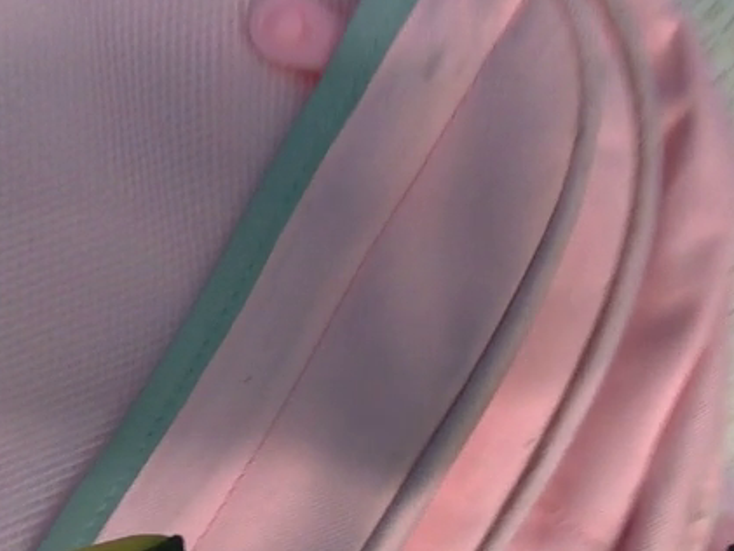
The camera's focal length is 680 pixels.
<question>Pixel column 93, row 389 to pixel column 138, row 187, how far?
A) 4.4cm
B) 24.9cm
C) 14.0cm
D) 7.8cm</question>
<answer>A</answer>
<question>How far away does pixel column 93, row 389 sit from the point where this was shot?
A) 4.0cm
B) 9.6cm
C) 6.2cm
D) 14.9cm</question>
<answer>D</answer>
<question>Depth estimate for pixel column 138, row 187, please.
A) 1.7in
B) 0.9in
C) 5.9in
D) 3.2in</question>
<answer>C</answer>
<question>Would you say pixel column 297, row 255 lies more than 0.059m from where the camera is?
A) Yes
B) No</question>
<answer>A</answer>
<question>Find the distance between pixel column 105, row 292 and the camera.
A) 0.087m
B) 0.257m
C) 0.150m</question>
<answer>C</answer>
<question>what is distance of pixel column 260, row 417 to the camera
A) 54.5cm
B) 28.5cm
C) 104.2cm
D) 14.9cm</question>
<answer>D</answer>
